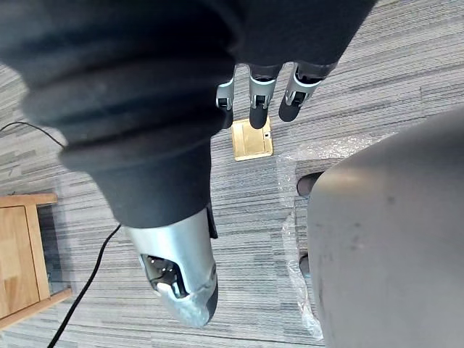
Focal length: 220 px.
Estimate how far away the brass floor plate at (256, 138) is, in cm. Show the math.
True span ≈ 11.1 cm
Edge pixels: (232, 141), (271, 137)
Apparent span = √((271 − 232)² + (141 − 137)²) = 39 px
Depth = focal length × true span ÷ apparent span = 220 × 11.1 ÷ 39 = 62.6 cm
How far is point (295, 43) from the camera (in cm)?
7.1
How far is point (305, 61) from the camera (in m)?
0.090
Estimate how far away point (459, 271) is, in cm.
6.8
